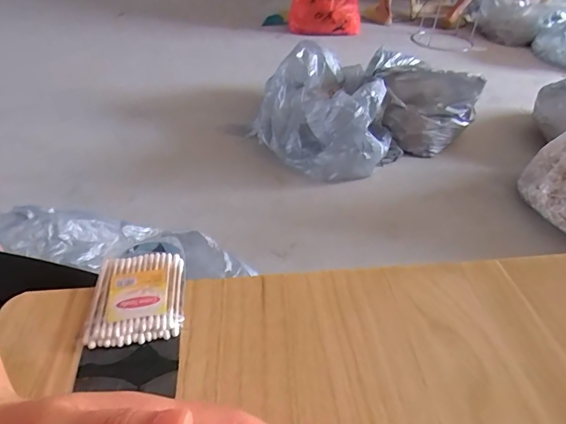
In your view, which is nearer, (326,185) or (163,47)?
(326,185)

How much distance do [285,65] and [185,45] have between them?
98.7 cm

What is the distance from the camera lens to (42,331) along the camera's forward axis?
0.29 meters

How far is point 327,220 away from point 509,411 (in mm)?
961

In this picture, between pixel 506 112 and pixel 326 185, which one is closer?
pixel 326 185

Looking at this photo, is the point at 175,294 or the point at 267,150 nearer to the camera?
the point at 175,294

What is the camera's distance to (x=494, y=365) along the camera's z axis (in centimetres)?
28.0

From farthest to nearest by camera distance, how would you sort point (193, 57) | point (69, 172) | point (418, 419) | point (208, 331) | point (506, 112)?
point (193, 57) → point (506, 112) → point (69, 172) → point (208, 331) → point (418, 419)

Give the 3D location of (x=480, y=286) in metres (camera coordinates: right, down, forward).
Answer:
(0.156, 0.059, 0.331)

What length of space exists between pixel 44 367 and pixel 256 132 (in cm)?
122.5

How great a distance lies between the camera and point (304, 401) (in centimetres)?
25.5

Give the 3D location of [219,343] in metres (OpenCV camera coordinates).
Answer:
(-0.043, 0.089, 0.284)

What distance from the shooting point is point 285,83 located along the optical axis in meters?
1.43

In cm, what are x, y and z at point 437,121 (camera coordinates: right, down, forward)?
(50.3, -29.5, 136.5)

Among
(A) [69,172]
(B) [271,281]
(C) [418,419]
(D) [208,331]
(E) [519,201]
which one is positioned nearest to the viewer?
(C) [418,419]

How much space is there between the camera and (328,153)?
4.189 feet

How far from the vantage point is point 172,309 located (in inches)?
11.66

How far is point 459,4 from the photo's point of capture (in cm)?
236.1

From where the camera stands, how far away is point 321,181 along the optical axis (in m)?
1.29

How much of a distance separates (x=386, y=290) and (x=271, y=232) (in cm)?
82.2

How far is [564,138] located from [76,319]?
1.29 metres

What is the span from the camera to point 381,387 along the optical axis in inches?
10.37

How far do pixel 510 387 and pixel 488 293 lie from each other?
77 mm
